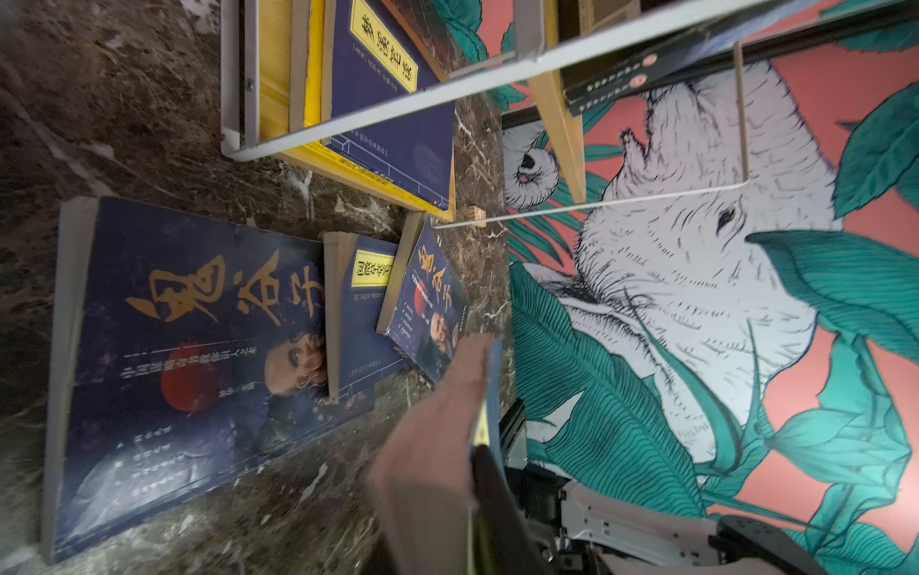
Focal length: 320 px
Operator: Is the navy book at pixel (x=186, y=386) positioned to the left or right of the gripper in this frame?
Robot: left
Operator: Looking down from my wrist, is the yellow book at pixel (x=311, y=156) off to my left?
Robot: yes
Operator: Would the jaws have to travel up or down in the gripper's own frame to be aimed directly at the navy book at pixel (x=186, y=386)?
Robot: down
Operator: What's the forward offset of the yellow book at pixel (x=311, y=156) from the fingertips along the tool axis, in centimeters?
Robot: 19.1cm
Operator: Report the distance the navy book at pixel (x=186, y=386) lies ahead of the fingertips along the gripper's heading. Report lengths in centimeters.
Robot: 7.3cm
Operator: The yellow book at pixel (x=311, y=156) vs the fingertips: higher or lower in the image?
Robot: higher
